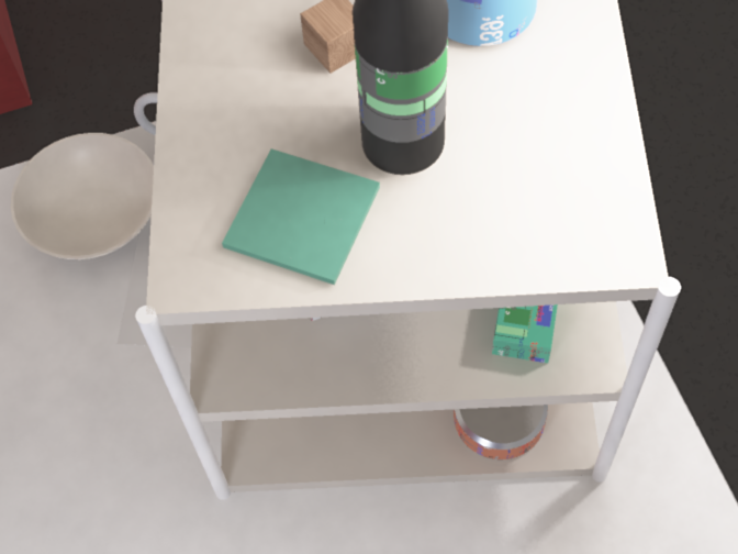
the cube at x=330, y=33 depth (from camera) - 34.7 inches
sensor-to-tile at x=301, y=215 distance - 33.1 inches
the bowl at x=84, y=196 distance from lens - 51.1 inches
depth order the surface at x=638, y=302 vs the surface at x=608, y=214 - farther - the surface at x=638, y=302
